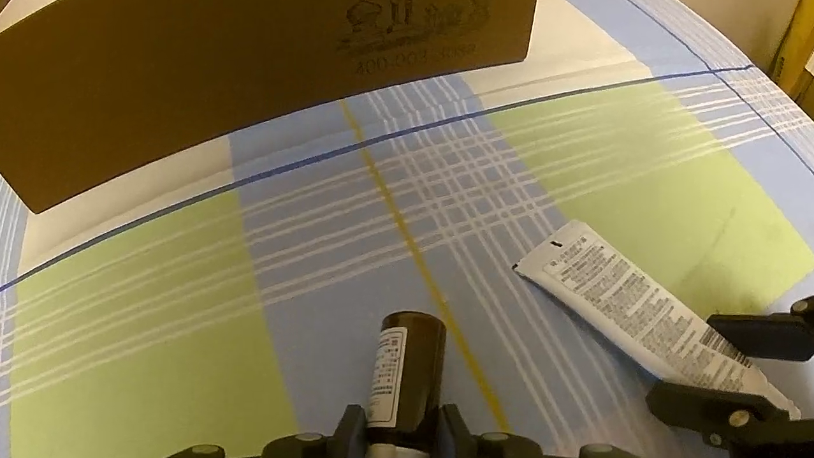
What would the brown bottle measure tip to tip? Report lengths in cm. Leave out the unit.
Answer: 4.5
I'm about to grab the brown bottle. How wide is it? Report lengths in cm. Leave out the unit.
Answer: 2.2
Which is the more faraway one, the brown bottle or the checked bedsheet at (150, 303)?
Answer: checked bedsheet
